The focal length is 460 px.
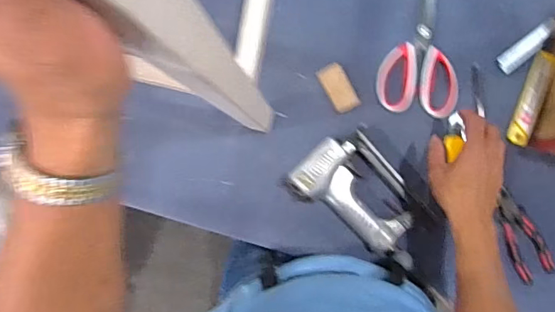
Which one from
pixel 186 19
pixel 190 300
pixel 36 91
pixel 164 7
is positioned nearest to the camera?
pixel 36 91

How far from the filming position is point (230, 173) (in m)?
0.69

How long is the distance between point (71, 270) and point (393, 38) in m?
0.52

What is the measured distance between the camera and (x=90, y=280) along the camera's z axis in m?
0.30

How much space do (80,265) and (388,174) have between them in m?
0.43

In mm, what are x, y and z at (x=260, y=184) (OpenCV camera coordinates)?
(-21, 43, 689)

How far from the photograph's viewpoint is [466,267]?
18.69 inches

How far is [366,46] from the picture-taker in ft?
2.16

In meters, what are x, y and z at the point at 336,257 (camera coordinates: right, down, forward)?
(0.079, 0.137, 0.608)

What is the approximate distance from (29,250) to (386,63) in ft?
1.66

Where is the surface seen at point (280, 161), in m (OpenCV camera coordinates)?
(0.008, 0.009, 0.687)

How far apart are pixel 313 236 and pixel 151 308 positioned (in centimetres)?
95.8

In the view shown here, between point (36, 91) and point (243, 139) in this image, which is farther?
point (243, 139)

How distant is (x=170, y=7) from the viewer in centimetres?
27.4

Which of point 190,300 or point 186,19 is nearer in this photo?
point 186,19

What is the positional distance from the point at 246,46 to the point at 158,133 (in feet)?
0.66

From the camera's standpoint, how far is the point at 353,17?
0.66 m

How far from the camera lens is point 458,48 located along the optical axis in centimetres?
64.1

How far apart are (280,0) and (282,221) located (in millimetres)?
310

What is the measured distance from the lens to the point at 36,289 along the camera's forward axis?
0.927 feet

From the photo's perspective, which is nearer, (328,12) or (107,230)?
(107,230)

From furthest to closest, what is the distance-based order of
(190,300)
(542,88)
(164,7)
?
(190,300), (542,88), (164,7)

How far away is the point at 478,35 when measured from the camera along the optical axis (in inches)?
25.31
